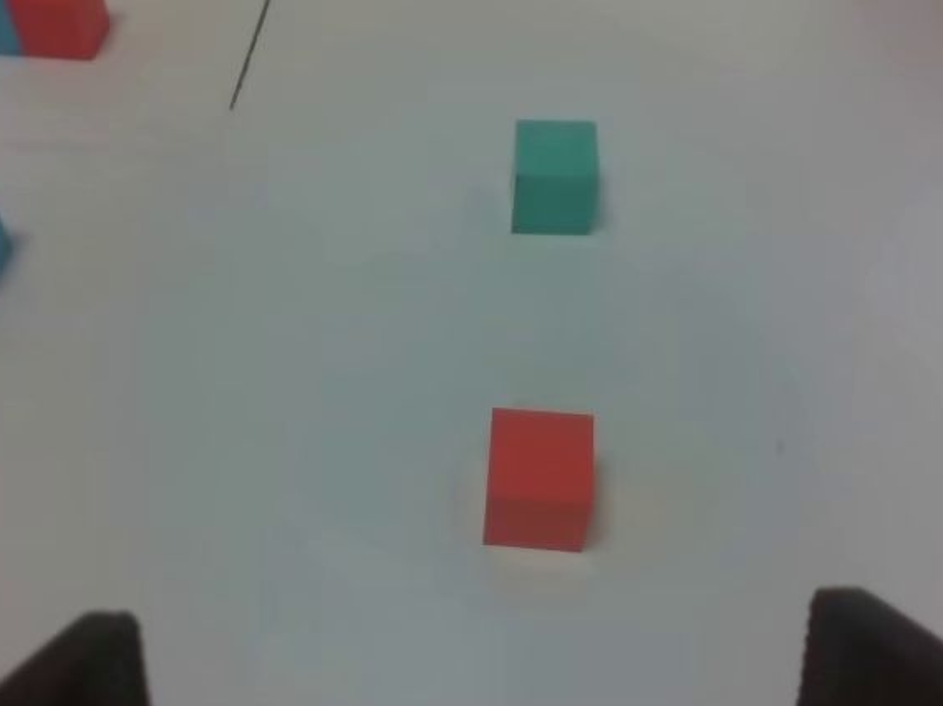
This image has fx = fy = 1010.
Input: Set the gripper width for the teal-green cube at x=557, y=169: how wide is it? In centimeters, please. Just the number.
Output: 4.1
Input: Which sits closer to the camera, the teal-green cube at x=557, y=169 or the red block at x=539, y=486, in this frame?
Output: red block
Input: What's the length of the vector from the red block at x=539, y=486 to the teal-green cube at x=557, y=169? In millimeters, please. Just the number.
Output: 187
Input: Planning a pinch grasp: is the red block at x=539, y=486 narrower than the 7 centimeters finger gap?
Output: yep
